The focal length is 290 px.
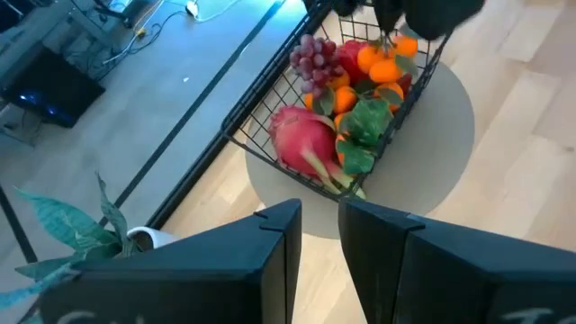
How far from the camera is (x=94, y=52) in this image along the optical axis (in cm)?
250.1

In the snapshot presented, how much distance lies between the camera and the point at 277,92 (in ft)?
1.92

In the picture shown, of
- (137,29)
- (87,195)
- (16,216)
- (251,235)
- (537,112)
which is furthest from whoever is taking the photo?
(137,29)

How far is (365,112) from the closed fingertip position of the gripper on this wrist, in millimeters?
191

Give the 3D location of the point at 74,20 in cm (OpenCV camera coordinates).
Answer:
(-173.8, -116.0, 231.3)

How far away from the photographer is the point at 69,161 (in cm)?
217.4

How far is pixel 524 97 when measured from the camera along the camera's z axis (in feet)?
1.36

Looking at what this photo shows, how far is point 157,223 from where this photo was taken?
536mm

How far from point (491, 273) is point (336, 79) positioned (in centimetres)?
43.7

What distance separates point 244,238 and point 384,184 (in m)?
0.40

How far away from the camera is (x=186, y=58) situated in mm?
2168

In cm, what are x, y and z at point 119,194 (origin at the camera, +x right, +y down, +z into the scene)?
(-107.9, 19.0, 182.1)

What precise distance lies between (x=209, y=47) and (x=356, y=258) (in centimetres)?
231.0

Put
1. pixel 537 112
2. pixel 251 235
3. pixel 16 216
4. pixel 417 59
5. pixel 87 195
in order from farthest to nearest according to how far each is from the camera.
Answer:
1. pixel 16 216
2. pixel 87 195
3. pixel 417 59
4. pixel 537 112
5. pixel 251 235

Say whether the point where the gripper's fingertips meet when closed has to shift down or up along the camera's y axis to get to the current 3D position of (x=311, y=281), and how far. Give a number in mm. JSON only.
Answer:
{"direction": "down", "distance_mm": 146}

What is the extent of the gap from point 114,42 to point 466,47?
3029mm

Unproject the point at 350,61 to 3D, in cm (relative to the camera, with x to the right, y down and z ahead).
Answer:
(9.5, -16.4, 46.2)

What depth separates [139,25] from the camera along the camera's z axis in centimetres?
264.3

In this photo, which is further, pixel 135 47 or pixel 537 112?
pixel 135 47

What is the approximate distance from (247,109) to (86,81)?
2412mm

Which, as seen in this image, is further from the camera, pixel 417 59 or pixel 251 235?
pixel 417 59

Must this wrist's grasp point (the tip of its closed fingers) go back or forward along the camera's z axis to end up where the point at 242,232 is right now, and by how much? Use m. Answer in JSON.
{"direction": "back", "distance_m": 0.042}

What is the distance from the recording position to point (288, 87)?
581mm

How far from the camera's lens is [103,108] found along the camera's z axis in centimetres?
231.4

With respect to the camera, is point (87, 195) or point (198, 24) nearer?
point (87, 195)

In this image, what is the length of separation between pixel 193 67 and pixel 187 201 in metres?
1.79

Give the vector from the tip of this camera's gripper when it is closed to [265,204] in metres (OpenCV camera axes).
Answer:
(-0.053, 0.048, 0.378)
